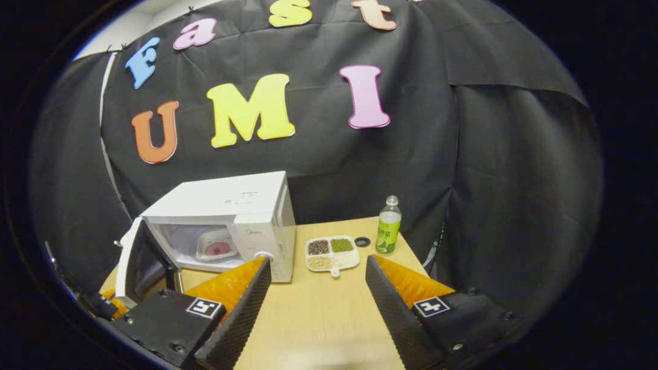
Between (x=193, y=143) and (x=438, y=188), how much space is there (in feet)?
3.81

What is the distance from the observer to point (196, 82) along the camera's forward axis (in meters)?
0.56

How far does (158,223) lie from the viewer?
1.226ft

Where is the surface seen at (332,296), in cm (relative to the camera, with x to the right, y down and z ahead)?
(1.4, 31.0, 39.9)

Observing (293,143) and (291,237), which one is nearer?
(291,237)

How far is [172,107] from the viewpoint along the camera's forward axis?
578mm

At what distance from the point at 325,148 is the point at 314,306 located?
62.7cm

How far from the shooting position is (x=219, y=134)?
0.68 metres

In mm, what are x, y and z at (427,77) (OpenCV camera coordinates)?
(456, -546, 651)

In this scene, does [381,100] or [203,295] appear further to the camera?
[381,100]

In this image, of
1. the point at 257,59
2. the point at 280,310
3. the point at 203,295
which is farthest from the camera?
the point at 257,59

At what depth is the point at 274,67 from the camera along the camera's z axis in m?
0.62

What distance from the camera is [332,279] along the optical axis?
17.99 inches

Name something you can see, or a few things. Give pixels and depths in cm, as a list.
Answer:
- pale wood-grain desk (315, 319): 33.1 cm
- boxy white enamelled microwave oven (225, 223): 37.1 cm
- slim green-labelled plastic bottle (388, 226): 48.2 cm

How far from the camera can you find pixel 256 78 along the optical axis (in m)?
0.63

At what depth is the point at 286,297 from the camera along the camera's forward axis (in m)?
0.40

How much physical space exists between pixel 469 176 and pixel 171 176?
1396mm

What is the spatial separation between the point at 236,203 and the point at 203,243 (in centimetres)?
28.3
